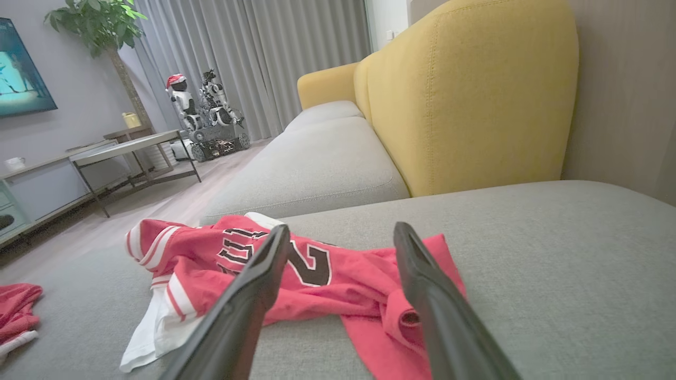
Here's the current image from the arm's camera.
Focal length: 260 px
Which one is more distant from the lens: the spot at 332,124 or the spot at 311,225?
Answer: spot at 332,124
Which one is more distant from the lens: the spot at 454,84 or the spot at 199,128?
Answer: spot at 199,128
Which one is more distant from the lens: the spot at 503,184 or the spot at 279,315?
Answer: spot at 503,184
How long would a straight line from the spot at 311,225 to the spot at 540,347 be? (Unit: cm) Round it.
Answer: 31
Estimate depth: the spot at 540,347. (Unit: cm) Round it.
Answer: 18
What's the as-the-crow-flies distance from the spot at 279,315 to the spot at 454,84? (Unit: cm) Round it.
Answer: 48
